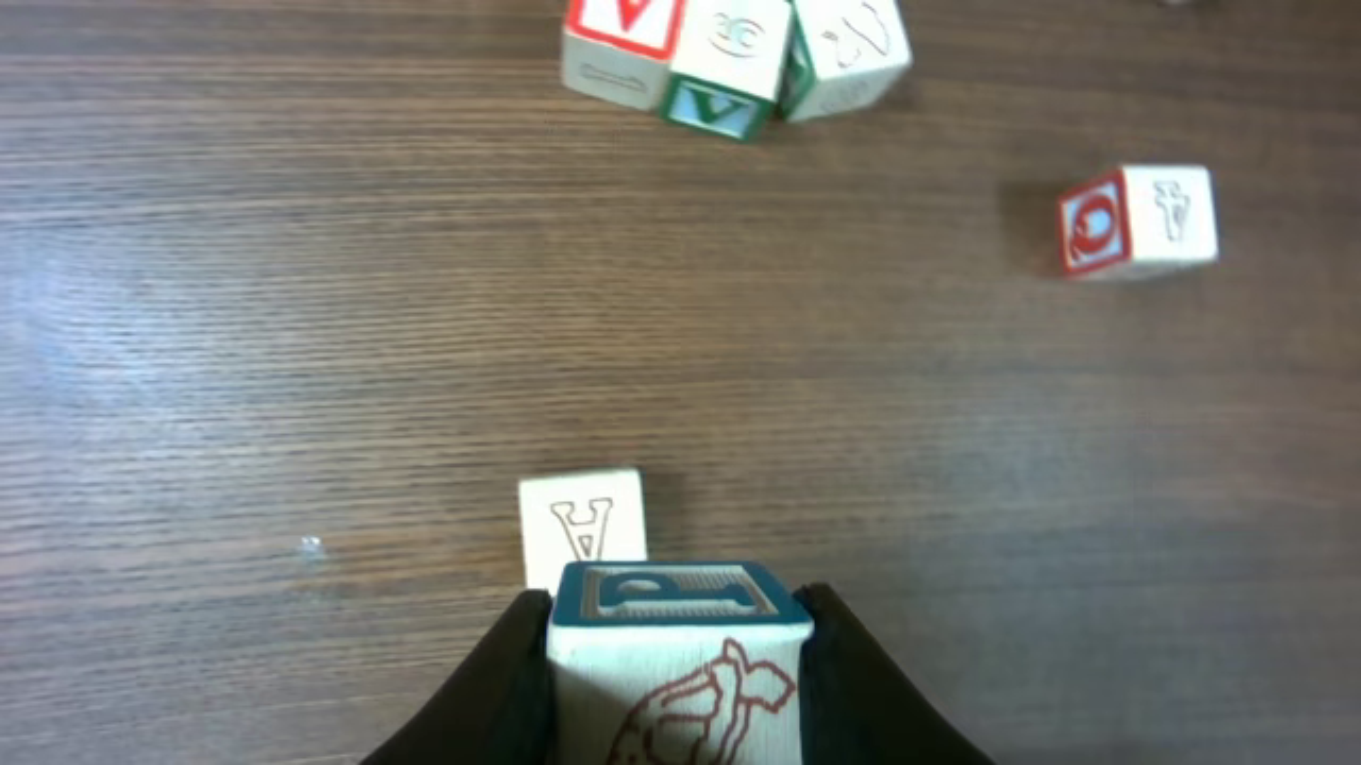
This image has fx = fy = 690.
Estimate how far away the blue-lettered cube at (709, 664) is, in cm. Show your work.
Real size ≈ 2.8 cm
Opposite edges: (553, 664), (798, 664)
Apparent size = 798 − 553 = 245 px
Distance = focal length × real size / apparent size = 690 × 2.8 / 245 = 7.9 cm
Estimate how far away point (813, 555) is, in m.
0.213
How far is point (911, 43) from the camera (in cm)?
23.3
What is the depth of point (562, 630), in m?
0.077
